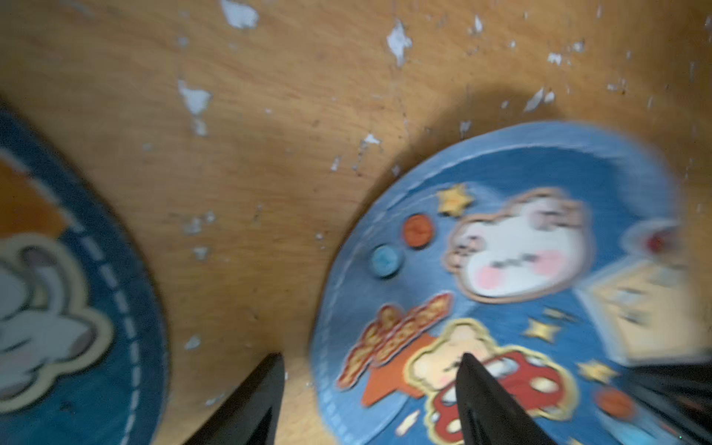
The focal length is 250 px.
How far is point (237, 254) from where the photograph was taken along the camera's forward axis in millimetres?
82

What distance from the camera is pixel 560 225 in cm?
10.3

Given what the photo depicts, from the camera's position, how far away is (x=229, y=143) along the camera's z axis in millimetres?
75

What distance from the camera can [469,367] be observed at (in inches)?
3.32

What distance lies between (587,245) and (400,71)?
0.335 feet

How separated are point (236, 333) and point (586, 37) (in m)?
0.194

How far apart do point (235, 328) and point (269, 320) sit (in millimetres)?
11

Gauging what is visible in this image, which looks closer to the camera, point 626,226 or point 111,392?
point 111,392

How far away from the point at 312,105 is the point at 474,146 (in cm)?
5.9

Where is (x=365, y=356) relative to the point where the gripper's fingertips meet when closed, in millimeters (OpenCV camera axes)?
(3, 3, 9)

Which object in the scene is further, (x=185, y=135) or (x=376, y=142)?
(x=376, y=142)

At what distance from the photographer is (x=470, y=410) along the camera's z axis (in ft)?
0.270

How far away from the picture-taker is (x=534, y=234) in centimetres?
10.4

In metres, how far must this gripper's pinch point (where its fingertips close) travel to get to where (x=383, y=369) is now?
0.019

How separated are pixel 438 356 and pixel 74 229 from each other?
5.23 inches

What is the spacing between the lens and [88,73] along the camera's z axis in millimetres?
61

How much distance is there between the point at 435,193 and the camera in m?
0.096

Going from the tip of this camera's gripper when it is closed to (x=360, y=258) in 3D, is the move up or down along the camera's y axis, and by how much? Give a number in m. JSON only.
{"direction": "up", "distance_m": 0.037}

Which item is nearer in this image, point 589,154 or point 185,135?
point 185,135

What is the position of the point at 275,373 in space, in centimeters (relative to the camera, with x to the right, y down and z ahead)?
(-2.9, 5.1, 8.8)

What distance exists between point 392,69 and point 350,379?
115 millimetres

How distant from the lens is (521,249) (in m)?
0.106

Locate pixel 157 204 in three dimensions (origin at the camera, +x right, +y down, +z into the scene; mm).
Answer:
(-58, -5, 71)

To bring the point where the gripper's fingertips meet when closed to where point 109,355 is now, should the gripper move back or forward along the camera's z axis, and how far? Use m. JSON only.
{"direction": "back", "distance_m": 0.022}

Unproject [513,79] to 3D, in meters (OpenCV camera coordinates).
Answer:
(0.067, -0.057, 0.107)
